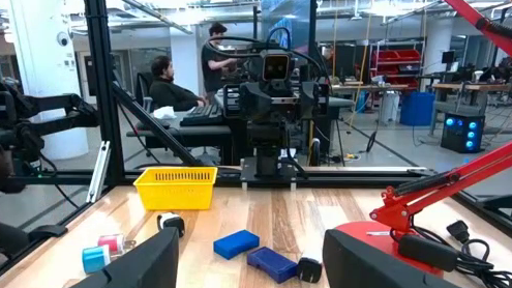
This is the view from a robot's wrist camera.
(1) Forward gap along the gripper's axis between gripper tips and the blue block at (233, 245)? A rough figure will do. Tell me briefly.
Solution: Estimated 33 cm.
